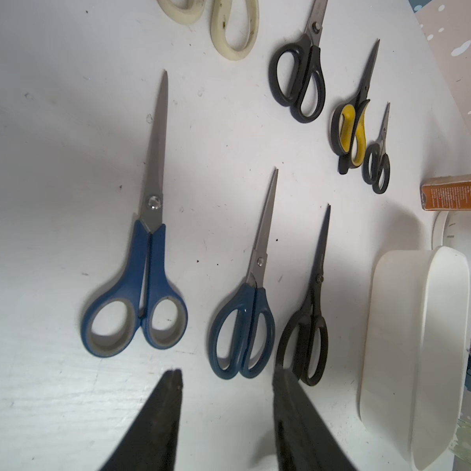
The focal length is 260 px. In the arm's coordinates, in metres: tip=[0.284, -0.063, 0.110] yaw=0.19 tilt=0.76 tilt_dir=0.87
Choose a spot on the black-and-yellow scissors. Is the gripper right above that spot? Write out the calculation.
Black-and-yellow scissors: at (347, 128)
Spot straight below the gripper: (144, 311)
Gap right in the picture ~ 0.223 m
Gap up in the picture ~ 0.151 m
Picture right, in the arm's axes = (cos(yaw), sin(yaw)) = (cos(0.19), sin(0.19)) = (0.982, 0.189)
Picture up, in the arm's axes = (-sin(yaw), cos(yaw)) = (-0.189, 0.982)
Move = gap right * picture right + gap up * picture up = 0.223 * (0.982, 0.189) + 0.151 * (-0.189, 0.982) = (0.190, 0.190) m
Target = tip + move = (0.284, -0.063) + (0.190, 0.190) = (0.474, 0.127) m
Distance to move = sqrt(0.190**2 + 0.190**2) = 0.269 m
Lined up (within 0.02 m)? 0.269 >= 0.02, so no
